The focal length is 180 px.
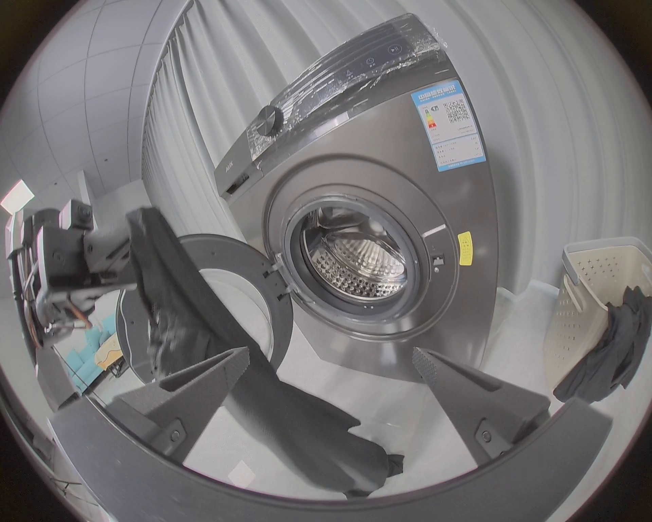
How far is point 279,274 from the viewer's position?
489mm

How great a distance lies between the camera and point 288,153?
292 millimetres

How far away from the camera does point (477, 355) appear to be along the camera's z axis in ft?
0.990

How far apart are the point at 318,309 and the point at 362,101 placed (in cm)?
50.1

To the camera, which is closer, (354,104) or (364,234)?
(354,104)

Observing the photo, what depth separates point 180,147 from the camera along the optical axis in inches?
44.86

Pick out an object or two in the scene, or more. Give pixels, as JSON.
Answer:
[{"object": "dark garment", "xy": [204, 319]}, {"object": "laundry basket", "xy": [598, 258]}]

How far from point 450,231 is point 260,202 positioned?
396mm

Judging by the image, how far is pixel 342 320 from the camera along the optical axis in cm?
48.1

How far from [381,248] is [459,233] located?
1.330ft

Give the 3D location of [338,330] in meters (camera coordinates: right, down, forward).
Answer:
(0.036, 0.209, 0.508)

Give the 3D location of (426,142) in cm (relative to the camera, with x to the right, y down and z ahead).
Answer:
(13.1, -15.6, 18.5)

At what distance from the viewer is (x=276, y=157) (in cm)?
30.8

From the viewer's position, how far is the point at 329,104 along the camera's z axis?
208 mm

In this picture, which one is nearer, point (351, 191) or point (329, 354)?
point (351, 191)

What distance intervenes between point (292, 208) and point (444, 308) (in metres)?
0.373

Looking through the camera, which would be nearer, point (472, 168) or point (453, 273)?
point (472, 168)

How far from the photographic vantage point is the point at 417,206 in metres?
0.243
